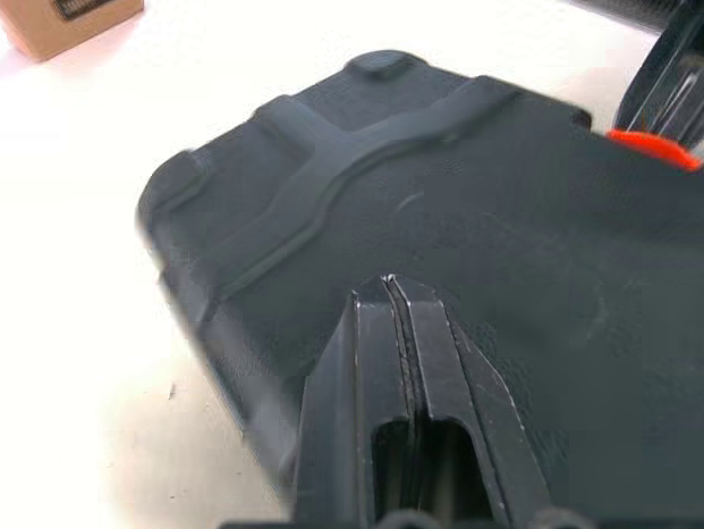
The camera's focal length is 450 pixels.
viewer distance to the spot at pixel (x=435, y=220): 13 cm
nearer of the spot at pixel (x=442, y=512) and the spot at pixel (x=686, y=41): The spot at pixel (x=442, y=512)
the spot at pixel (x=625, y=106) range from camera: 14 cm
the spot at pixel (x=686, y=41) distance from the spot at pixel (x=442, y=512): 15 cm
